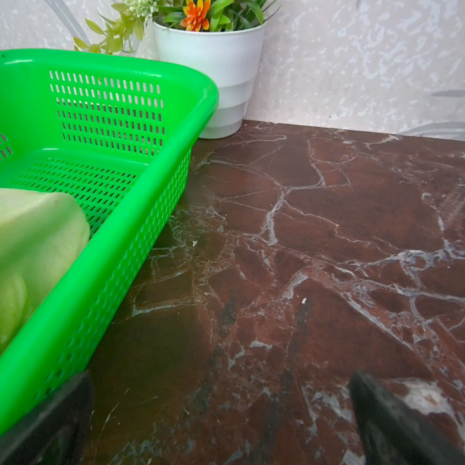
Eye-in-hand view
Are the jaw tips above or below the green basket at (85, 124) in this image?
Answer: The jaw tips appear below the green basket at (85, 124) in the image.
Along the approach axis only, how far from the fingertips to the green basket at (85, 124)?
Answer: Around 25.5 cm to go.
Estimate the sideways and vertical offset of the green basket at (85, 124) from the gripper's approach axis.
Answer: Move 15.4 cm left and 5.9 cm up.
